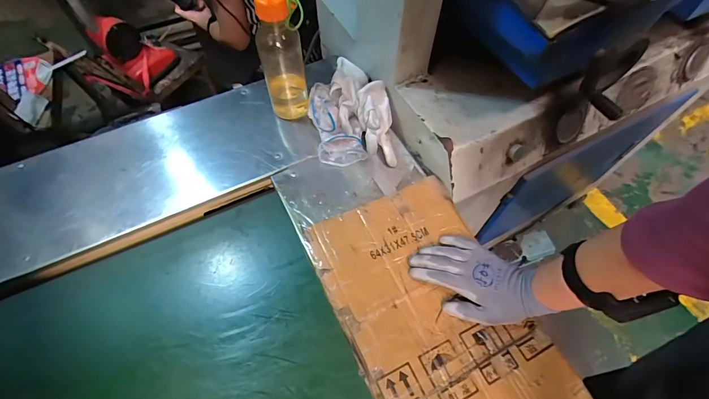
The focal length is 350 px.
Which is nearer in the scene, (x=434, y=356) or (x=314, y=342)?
(x=434, y=356)

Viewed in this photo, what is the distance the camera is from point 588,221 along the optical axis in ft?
4.492

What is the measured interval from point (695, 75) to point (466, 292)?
73.8 cm

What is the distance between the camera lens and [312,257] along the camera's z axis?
0.532 metres

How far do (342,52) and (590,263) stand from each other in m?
0.622

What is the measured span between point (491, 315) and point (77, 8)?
1.551 m

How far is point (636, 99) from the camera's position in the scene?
693mm

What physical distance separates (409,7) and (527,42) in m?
0.168

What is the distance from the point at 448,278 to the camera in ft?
1.606

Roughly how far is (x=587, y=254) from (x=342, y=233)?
0.316m

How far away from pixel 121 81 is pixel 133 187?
2.959ft

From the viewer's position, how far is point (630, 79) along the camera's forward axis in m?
0.646

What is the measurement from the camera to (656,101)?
2.384 ft

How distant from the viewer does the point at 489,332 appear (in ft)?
1.563

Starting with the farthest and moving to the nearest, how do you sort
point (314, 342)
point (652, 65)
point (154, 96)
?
point (154, 96)
point (652, 65)
point (314, 342)

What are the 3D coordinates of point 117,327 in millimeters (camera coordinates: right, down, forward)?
(-344, 186, 511)

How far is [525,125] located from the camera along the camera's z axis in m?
0.585

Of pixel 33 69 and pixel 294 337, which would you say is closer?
pixel 294 337

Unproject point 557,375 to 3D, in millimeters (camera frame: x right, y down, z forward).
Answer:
(262, 227, 453)

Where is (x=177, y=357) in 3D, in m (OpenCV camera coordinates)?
(-0.250, 0.223, 0.496)

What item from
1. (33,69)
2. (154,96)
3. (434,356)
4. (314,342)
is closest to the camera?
(434,356)

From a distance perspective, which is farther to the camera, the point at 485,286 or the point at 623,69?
the point at 623,69

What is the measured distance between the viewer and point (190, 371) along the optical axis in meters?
0.488
